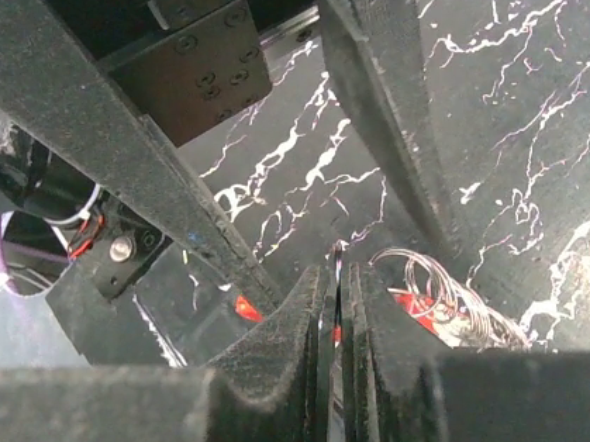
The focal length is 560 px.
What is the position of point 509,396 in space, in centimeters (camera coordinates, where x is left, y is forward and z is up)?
(-1.3, 3.3, -1.1)

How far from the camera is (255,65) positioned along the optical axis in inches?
6.53

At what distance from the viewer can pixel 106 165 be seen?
0.399ft

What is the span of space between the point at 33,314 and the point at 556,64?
16.90 inches

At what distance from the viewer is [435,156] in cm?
14.4

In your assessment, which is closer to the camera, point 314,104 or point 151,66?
point 151,66

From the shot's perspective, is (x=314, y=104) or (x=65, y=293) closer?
(x=314, y=104)

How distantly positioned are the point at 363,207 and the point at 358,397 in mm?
269

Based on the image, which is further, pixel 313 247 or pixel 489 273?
pixel 313 247

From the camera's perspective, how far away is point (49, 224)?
48.2 cm

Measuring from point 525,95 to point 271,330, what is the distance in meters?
0.29

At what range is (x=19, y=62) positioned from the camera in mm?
103

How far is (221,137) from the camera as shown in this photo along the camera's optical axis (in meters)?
0.43

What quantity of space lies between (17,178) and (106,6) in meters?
0.28

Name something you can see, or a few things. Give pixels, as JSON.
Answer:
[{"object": "thin silvery key blade", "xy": [338, 270]}]

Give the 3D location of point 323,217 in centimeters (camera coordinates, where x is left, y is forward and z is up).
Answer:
(-1.9, 36.8, 0.2)

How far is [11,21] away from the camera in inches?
3.88

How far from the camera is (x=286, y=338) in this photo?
0.305 feet
